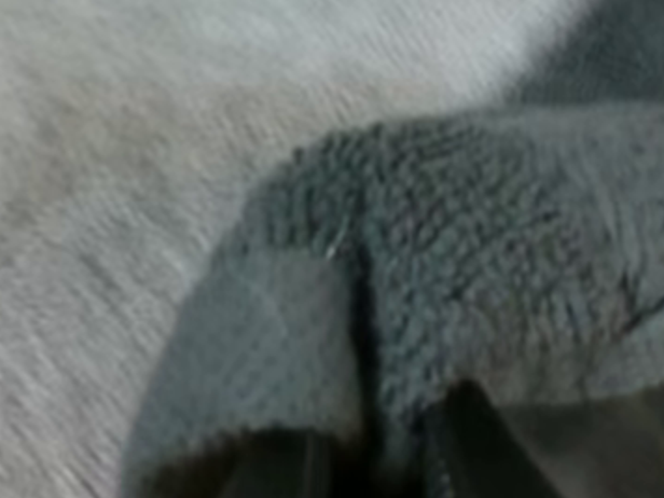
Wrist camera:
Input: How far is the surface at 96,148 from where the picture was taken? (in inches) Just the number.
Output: 8.0
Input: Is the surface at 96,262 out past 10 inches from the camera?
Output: No.
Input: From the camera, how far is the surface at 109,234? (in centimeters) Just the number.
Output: 20.2
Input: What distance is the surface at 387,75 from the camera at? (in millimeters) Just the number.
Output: 214
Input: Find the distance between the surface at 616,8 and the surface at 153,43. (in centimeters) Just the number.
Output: 8.6
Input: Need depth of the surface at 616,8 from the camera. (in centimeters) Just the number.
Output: 21.2
